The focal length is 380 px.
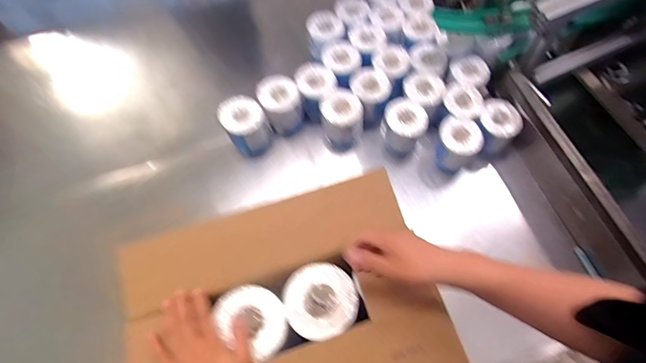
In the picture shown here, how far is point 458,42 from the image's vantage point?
98.1cm

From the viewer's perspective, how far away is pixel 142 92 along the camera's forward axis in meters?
1.125

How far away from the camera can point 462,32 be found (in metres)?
0.967

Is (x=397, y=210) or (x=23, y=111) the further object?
(x=23, y=111)

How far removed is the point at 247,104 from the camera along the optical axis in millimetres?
940

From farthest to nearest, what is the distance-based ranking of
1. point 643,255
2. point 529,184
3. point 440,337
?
point 529,184 → point 643,255 → point 440,337

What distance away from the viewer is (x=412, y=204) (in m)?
0.976

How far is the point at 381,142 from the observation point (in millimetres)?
998

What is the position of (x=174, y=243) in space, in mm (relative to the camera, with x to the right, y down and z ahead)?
(-195, 83, 532)

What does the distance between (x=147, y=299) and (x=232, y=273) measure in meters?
0.108

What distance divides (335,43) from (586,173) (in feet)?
2.237

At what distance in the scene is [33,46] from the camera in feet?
4.357

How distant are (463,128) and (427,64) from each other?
208 millimetres

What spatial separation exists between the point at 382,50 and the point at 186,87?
602 mm

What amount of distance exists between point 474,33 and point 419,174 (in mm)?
406

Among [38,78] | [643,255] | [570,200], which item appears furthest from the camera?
[38,78]

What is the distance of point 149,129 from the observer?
110.5cm

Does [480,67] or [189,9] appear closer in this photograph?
[480,67]

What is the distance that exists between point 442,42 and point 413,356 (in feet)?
2.660

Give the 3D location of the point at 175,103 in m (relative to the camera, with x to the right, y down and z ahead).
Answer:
(-0.414, -0.222, 1.127)

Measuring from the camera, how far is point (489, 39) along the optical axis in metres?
0.948

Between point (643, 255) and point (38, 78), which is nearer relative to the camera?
point (643, 255)

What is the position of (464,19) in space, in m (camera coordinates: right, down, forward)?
(0.374, -0.425, 0.950)
